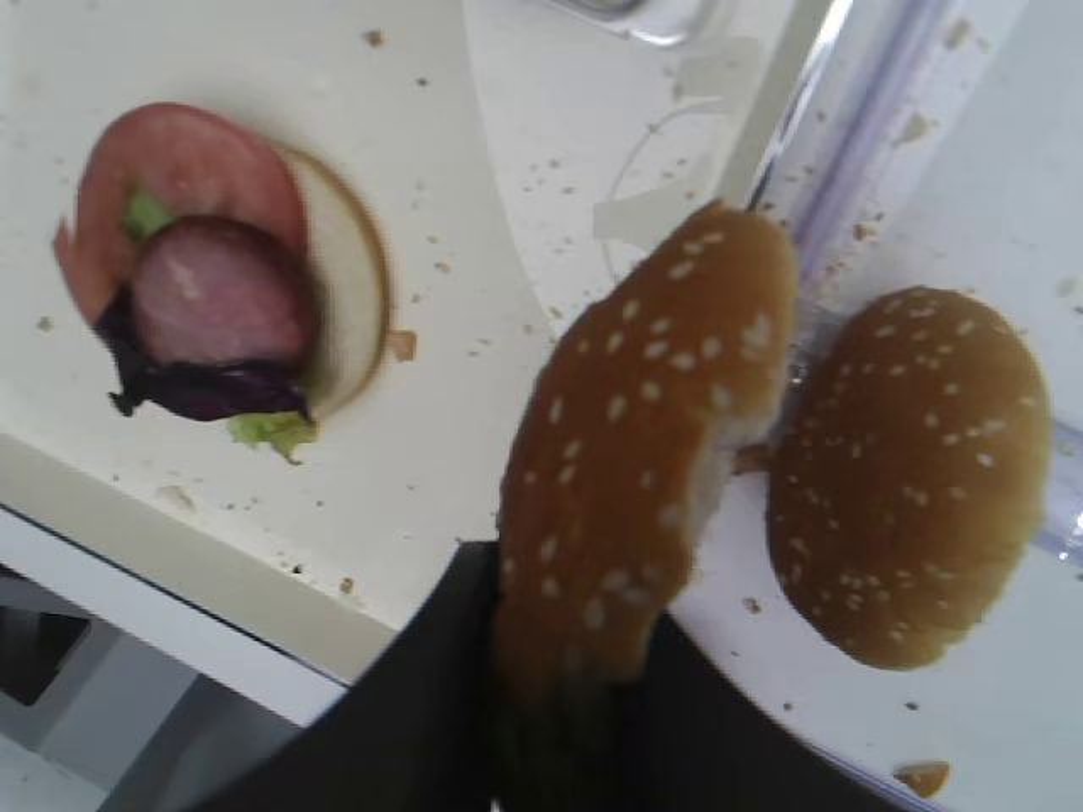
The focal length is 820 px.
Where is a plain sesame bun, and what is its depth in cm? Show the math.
Location: (907, 472)
Opposite edges: (822, 632), (999, 317)
Size in pixels = √((999 - 822)² + (632 - 317)²) = 361 px
Actual size ≈ 7.7 cm
Distance from the camera = focal length · actual size / size in pixels = 820 · 7.7 / 361 = 17.5 cm
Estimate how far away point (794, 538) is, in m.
0.191
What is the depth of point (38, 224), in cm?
28.1
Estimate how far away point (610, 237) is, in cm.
23.4
